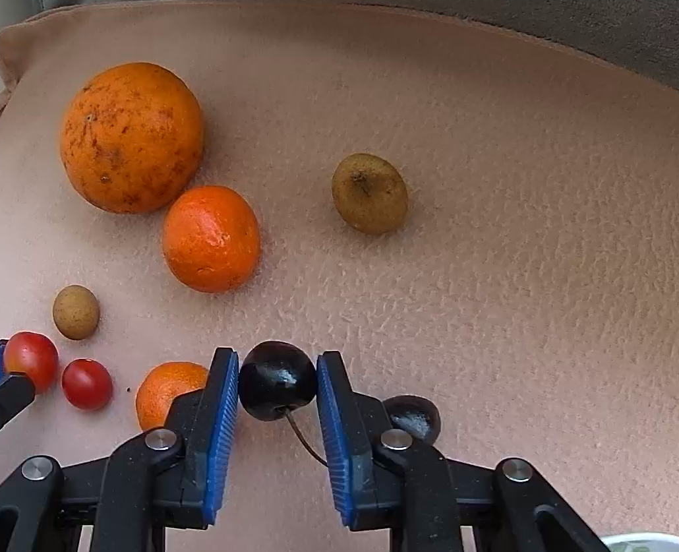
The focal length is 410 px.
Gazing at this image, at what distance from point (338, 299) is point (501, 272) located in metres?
0.062

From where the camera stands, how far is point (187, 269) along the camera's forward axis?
0.137 m

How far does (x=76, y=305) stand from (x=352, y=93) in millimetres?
162

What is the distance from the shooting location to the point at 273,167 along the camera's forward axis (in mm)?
170

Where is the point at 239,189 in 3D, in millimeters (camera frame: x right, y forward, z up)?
(-43, 172, 38)

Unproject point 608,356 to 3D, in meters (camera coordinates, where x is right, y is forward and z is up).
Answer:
(0.103, 0.127, -0.030)

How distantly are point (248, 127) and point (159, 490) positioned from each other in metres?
0.158

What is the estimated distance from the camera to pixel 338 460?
0.081 m

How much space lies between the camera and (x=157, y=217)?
0.180 meters

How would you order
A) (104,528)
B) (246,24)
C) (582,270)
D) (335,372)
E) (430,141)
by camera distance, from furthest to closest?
(246,24)
(430,141)
(582,270)
(335,372)
(104,528)

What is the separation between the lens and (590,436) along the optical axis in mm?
122

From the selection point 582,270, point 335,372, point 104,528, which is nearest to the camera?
point 104,528

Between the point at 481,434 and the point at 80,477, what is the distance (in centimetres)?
12.5

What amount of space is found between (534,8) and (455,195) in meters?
0.081

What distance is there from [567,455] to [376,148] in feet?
0.467

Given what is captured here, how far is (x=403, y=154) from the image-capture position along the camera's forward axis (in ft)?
0.518

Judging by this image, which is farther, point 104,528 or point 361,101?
point 361,101

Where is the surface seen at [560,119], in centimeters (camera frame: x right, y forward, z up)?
(9.4, 14.2, 6.2)

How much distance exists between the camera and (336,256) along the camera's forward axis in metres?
0.157

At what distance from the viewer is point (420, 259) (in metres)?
0.149

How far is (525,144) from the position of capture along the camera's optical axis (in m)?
0.146

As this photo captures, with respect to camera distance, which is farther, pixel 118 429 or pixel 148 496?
pixel 118 429

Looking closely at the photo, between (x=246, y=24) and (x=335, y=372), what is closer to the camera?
(x=335, y=372)
